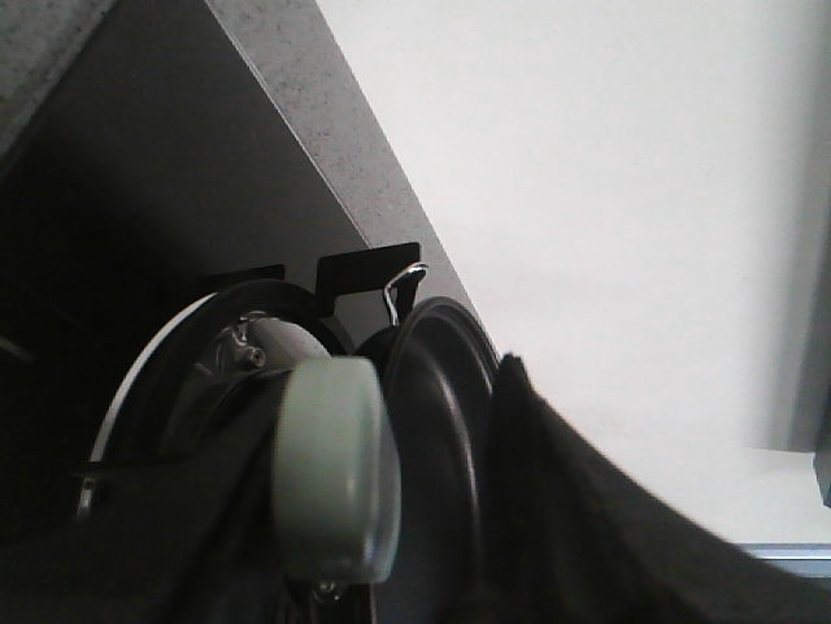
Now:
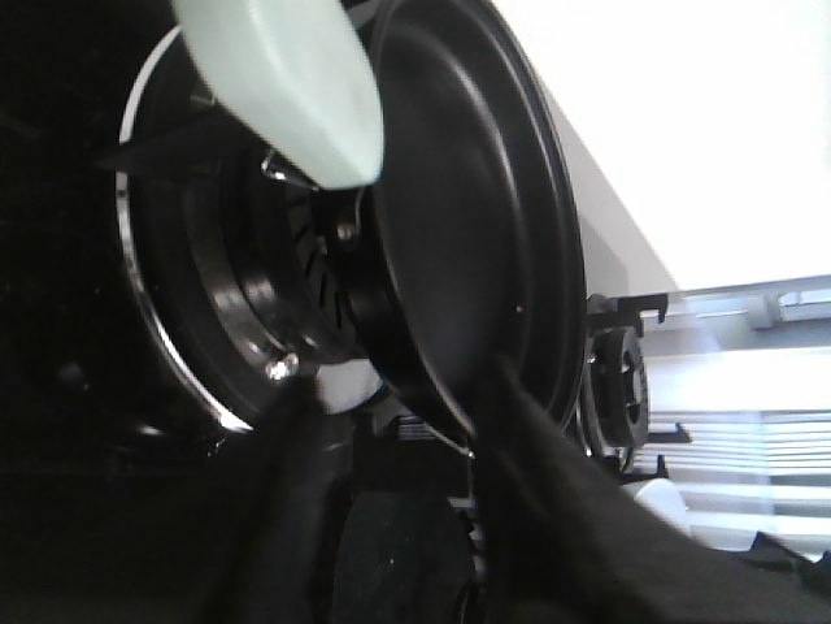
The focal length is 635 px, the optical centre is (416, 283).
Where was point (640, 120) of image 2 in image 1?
[567, 387]
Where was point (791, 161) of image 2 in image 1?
[699, 442]
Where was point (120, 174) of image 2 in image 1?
[98, 487]
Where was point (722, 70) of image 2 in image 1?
[642, 358]
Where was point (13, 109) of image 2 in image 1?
[7, 416]
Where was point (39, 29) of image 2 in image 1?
[56, 331]
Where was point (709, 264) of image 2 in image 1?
hidden
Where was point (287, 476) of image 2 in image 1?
on the gripper
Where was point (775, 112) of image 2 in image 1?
[687, 399]
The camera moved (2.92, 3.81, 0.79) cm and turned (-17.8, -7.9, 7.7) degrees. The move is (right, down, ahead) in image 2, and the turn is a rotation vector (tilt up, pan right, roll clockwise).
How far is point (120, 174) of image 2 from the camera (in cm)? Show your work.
Match in image 1: (98, 487)
Lens distortion: small
Without the rotation = (98, 487) rotated by (17.8, 7.9, -7.7) degrees = (229, 309)
Disparity in y = 309 - 174 = 135 px
Pixels from centre = 309 - 283 = 26 px
Depth = (focal length · move down - pixels from centre · move ahead) / disparity = (635 · 3.81 - 26 · 0.79) / 135 = (2419.35 - 20.54) / 135 = 2398.81 / 135 = 17.8 cm
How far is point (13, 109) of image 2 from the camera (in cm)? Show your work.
Match in image 1: (7, 416)
Lens distortion: small
Without the rotation = (7, 416) rotated by (17.8, 7.9, -7.7) degrees = (137, 257)
Disparity in y = 257 - 109 = 148 px
Pixels from centre = 257 - 283 = -26 px
Depth = (focal length · move down - pixels from centre · move ahead) / disparity = (635 · 3.81 - (-26) · 0.79) / 148 = (2419.35 - (-20.54)) / 148 = 2439.89 / 148 = 16.5 cm
